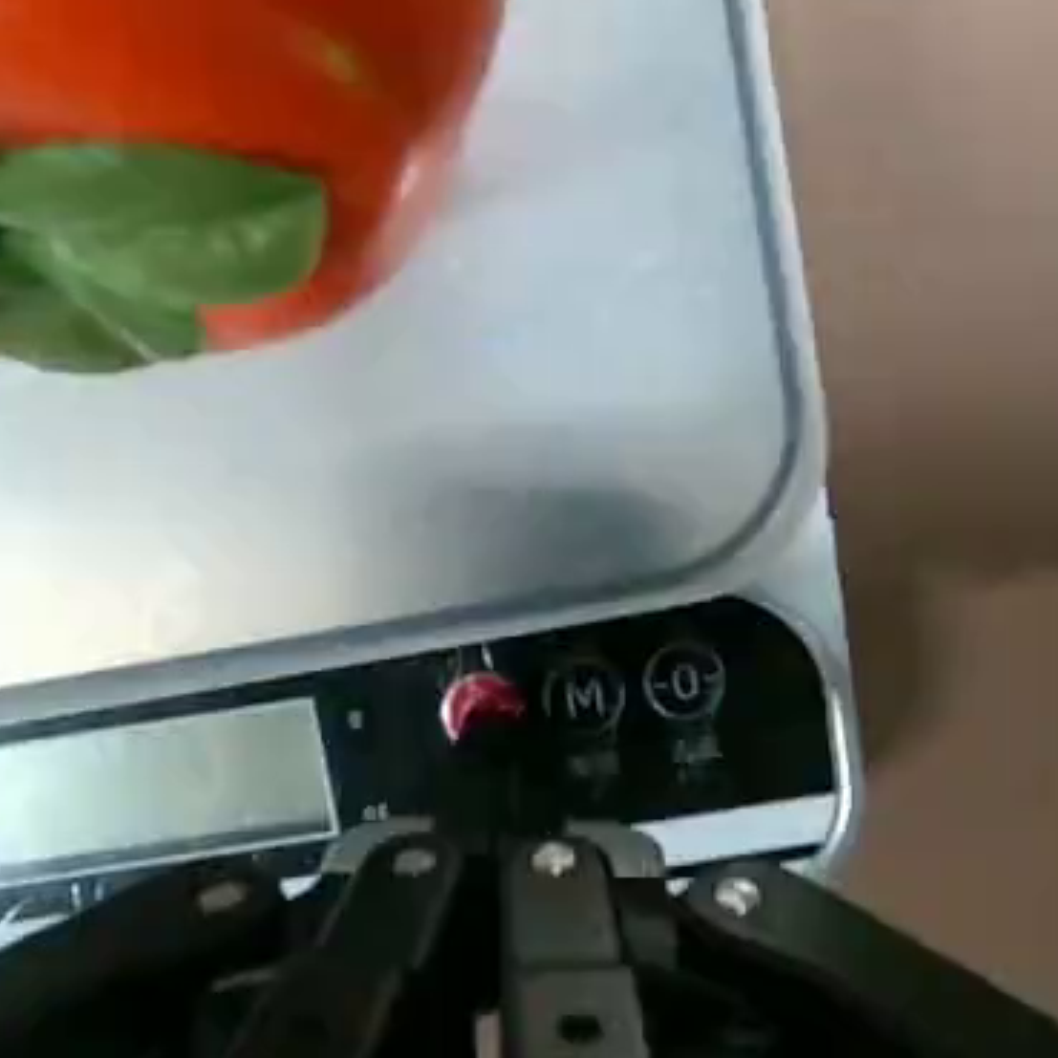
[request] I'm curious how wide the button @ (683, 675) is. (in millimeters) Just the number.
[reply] 12
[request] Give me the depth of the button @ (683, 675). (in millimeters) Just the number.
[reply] 162
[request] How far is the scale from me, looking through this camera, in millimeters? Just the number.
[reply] 143
